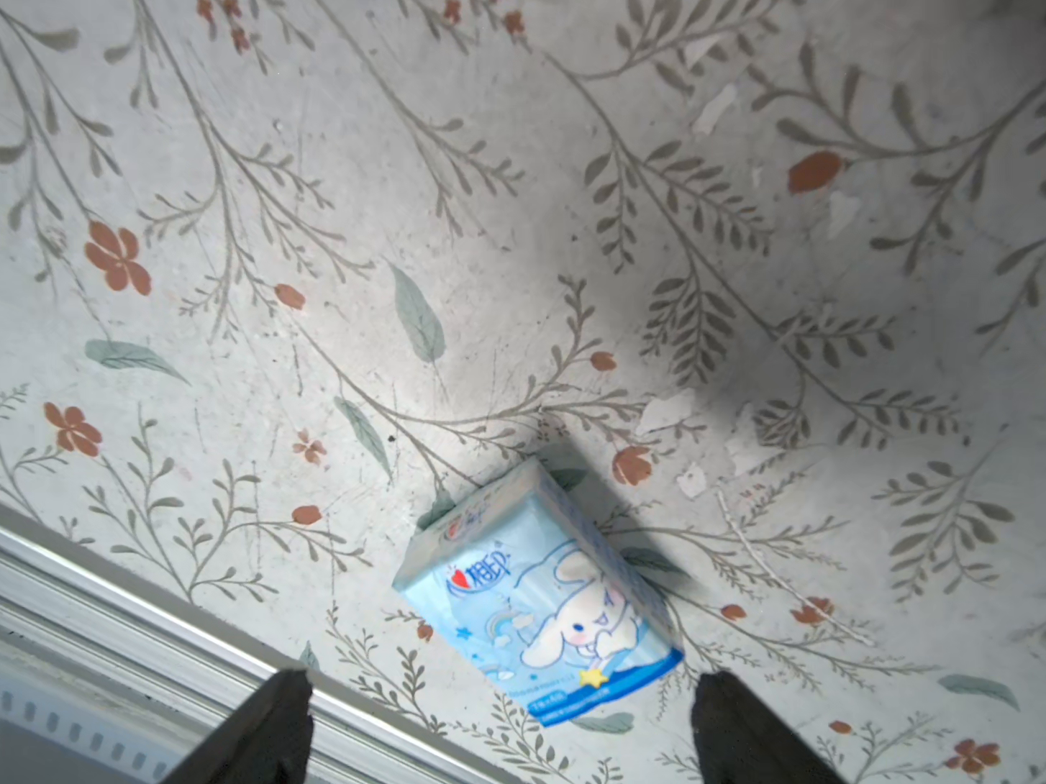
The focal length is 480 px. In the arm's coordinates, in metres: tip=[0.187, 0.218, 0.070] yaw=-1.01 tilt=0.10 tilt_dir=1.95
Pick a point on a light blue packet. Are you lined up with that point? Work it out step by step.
Light blue packet: pixel (537, 594)
Where the gripper would land: (524, 562)
Offset right in the image: about 0.003 m
Offset up in the image: about -0.010 m
Image right, in the arm's axes = (cos(yaw), sin(yaw)) = (cos(-1.01), sin(-1.01)) = (0.532, -0.847)
Image up, in the arm's axes = (-sin(yaw), cos(yaw)) = (0.847, 0.532)
Move = offset right * image right + offset up * image up = 0.003 * (0.532, -0.847) + (-0.010) * (0.847, 0.532) = (-0.007, -0.008) m
Goal = tip + move = (0.187, 0.218) + (-0.007, -0.008) = (0.180, 0.210) m
Length of the move = sqrt((-0.007)^2 + (-0.008)^2) = 0.011 m
Lined up (within 0.02 m)? 0.011 < 0.02, so yes
